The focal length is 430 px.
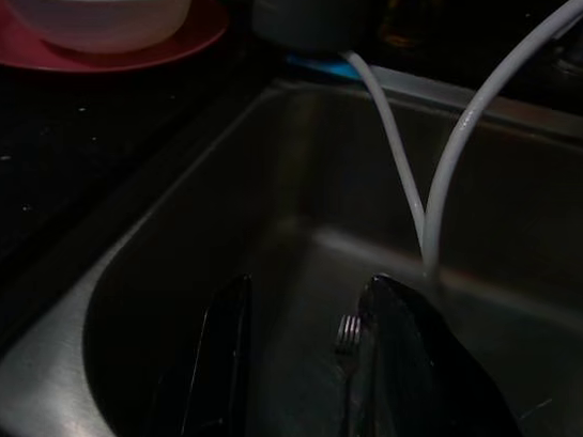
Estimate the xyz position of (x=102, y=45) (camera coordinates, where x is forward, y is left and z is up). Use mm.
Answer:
(306, 137, 125)

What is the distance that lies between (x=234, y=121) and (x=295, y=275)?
7.81 inches

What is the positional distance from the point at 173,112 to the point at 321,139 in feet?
0.578

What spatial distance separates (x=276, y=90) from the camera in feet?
1.309

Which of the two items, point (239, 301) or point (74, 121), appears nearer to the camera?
point (239, 301)

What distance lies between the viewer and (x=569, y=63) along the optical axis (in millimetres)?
405

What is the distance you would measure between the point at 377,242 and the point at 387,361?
1.372ft

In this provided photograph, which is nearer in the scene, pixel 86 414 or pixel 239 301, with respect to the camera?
pixel 239 301

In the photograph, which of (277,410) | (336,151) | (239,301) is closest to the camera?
(239,301)

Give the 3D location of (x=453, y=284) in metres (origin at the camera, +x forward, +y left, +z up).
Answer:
(0.497, -0.185, -0.076)

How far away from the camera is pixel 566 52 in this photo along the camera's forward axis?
0.402 meters

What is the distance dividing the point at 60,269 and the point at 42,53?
19.9cm

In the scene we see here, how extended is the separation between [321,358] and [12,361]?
0.979 feet

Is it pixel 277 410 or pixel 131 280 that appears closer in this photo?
pixel 131 280

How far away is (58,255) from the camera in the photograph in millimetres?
210

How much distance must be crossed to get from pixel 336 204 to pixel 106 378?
32.9 centimetres

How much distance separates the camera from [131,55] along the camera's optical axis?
1.059ft

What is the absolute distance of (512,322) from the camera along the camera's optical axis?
476 mm

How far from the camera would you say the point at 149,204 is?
26.8cm

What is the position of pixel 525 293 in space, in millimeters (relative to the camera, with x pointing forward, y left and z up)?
(484, -261, -83)

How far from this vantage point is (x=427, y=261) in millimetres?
311

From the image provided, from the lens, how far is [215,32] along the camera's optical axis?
1.147 ft

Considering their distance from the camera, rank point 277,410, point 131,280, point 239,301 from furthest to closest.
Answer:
point 277,410, point 131,280, point 239,301
